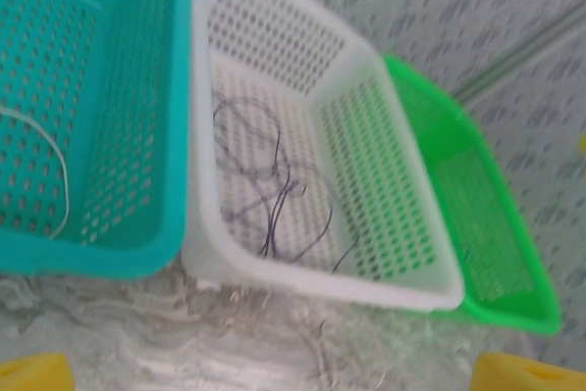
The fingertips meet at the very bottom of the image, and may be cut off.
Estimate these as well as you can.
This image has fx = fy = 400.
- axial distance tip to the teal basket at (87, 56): 0.304 metres.
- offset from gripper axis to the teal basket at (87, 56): Left by 0.160 metres, up by 0.055 metres.
